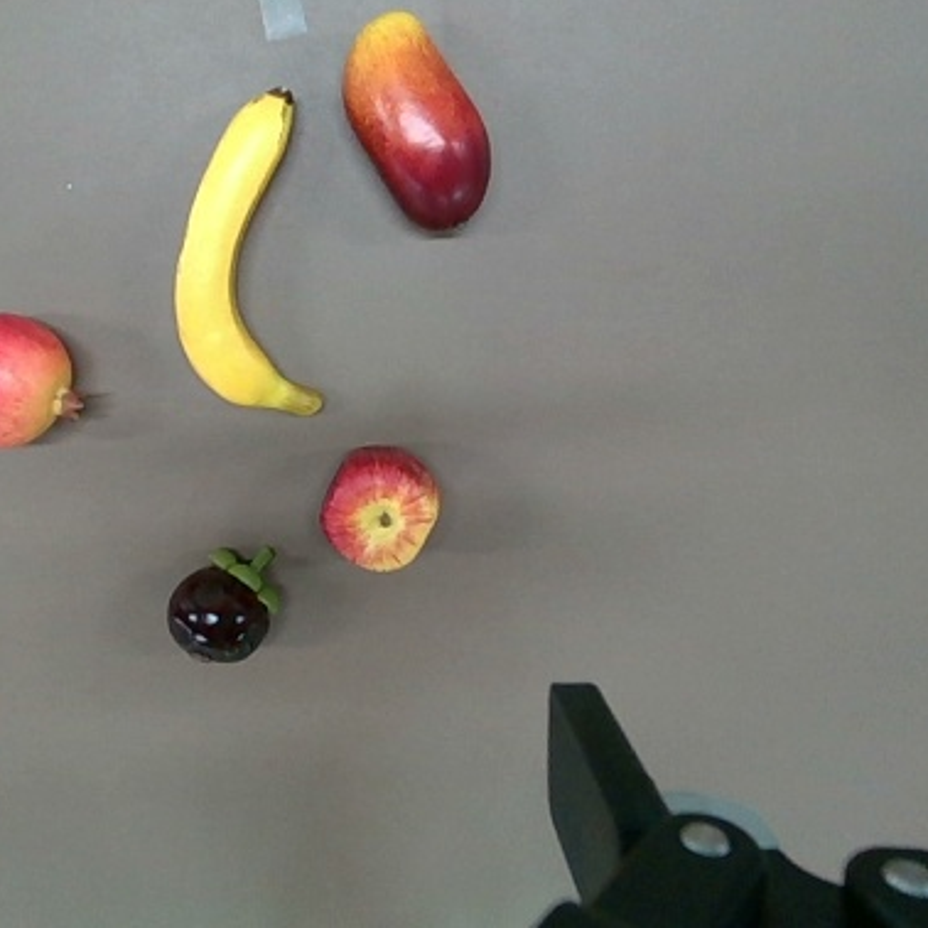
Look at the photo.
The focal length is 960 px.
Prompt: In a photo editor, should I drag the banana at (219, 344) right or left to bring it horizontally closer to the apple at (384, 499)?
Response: Right

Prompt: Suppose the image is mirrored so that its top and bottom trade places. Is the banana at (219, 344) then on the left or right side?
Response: Left

